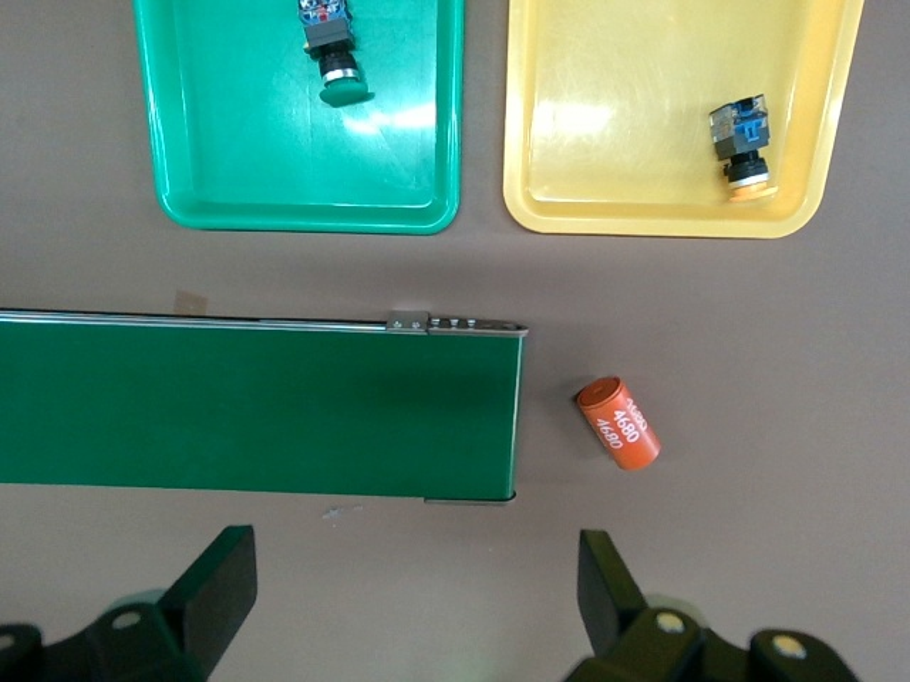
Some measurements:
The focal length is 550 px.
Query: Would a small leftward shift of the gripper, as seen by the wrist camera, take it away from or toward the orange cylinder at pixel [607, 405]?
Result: Away from
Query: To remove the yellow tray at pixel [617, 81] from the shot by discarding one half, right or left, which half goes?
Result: Right
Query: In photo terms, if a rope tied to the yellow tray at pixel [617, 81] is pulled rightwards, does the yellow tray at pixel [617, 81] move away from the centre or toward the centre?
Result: Away from the centre
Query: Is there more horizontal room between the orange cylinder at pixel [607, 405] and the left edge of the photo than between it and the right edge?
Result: Yes
